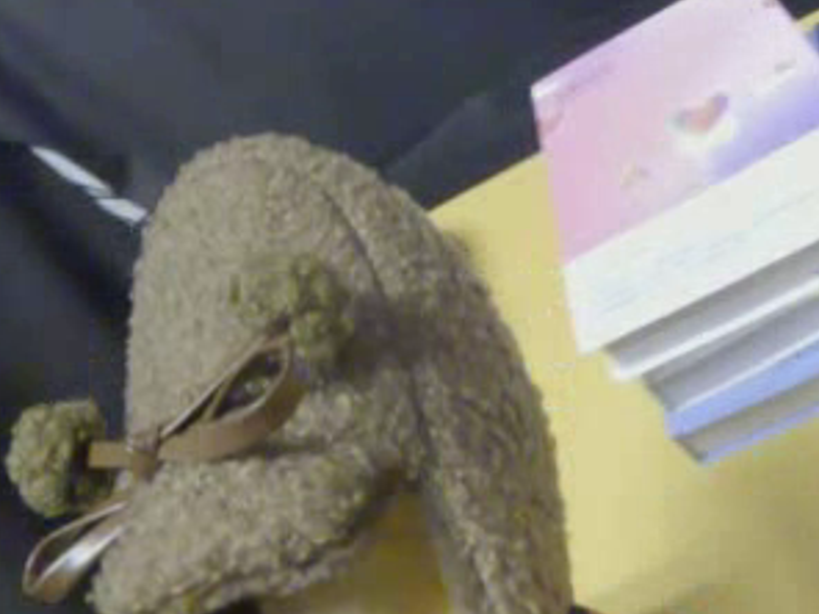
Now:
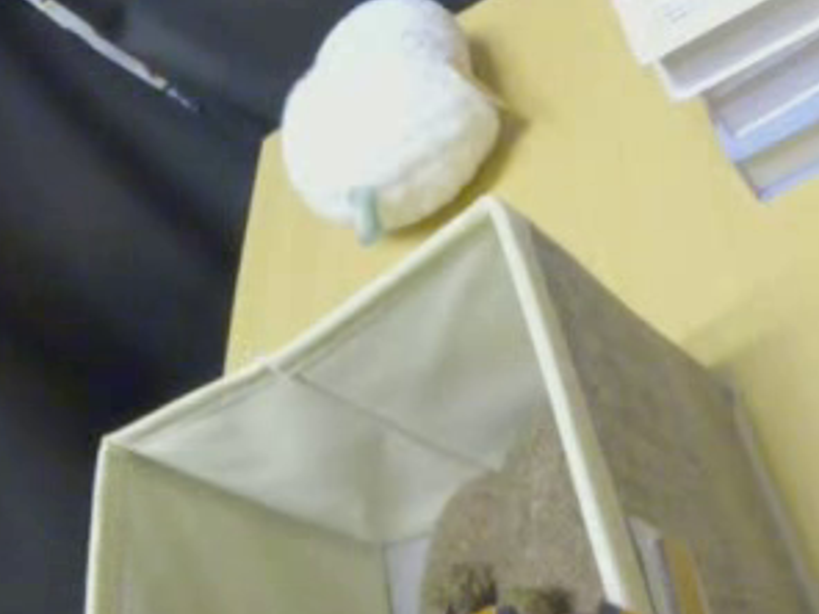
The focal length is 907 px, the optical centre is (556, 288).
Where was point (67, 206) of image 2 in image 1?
[66, 361]
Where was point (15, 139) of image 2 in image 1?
[16, 295]
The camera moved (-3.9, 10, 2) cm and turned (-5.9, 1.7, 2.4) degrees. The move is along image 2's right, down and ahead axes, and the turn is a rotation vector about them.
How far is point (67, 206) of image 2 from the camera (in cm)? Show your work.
Match in image 1: (66, 361)
Lens distortion: too large to triangulate
Estimated depth ≈ 69.5 cm
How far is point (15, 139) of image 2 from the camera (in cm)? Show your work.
Match in image 1: (16, 295)
Lens distortion: too large to triangulate
Estimated depth ≈ 66.1 cm
